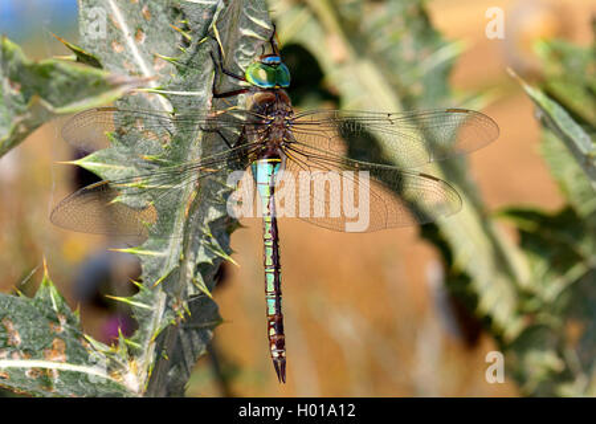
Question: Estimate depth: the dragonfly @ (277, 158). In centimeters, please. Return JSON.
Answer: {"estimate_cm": 17.7}

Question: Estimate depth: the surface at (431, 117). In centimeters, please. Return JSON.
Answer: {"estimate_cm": 18.6}

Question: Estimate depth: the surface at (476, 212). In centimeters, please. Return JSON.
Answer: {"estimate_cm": 23.1}

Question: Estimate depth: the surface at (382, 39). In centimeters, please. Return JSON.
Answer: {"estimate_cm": 22.5}

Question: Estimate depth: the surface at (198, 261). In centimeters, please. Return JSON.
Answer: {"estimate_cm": 14.5}

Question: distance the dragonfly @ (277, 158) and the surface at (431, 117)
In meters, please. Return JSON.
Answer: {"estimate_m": 0.037}

